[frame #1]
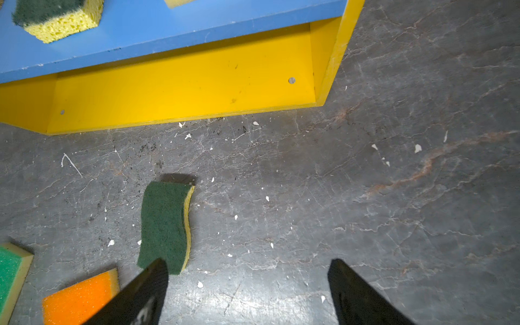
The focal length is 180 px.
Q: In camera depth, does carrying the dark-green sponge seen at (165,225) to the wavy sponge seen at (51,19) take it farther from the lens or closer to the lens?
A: closer
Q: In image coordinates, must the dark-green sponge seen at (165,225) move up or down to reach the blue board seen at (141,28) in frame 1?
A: up
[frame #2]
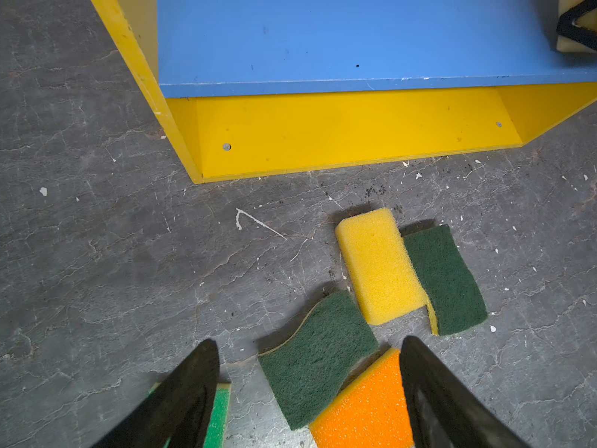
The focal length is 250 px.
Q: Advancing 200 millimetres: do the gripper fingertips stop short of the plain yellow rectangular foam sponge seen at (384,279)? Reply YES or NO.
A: NO
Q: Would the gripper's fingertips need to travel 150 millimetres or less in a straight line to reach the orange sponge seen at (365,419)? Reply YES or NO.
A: NO
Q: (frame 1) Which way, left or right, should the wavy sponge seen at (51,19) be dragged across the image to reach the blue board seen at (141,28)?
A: right
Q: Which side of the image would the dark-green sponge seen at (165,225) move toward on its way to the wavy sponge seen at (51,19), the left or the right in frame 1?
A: left
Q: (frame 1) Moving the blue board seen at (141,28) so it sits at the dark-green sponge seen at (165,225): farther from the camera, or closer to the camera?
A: farther
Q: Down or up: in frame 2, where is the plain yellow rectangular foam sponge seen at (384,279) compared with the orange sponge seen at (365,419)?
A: up
